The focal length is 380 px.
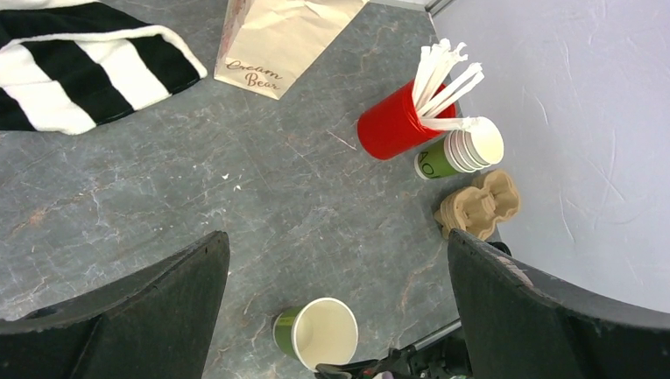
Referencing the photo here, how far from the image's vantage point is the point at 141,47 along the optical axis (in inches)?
21.47

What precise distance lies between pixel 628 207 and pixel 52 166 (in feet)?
3.059

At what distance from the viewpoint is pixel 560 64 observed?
757 millimetres

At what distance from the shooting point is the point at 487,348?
4.22 inches

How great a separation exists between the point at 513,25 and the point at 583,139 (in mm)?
292

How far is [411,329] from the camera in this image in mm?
685

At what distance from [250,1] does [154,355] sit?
46.3 centimetres

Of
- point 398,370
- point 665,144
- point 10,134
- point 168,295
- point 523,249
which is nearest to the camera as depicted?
point 168,295

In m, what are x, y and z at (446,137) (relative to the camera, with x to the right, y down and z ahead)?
(0.210, -0.098, 0.712)

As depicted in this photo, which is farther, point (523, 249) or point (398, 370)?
point (523, 249)

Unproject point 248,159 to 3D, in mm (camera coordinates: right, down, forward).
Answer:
(-137, -47, 602)

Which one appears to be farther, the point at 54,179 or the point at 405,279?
the point at 405,279

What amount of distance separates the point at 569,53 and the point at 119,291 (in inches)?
34.76

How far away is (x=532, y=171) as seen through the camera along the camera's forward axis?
84.0 centimetres

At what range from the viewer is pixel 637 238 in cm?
69.4

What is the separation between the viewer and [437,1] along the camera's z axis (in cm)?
94.8

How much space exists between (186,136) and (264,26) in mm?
198

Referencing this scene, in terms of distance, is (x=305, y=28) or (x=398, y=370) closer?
(x=398, y=370)

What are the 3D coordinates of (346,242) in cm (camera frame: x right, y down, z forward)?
(2.0, 9.3, 65.8)

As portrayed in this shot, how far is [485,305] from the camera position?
0.356ft

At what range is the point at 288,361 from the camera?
1.830 ft

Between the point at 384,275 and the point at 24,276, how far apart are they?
0.510 m

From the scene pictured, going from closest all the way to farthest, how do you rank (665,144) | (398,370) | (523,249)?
(398,370), (665,144), (523,249)
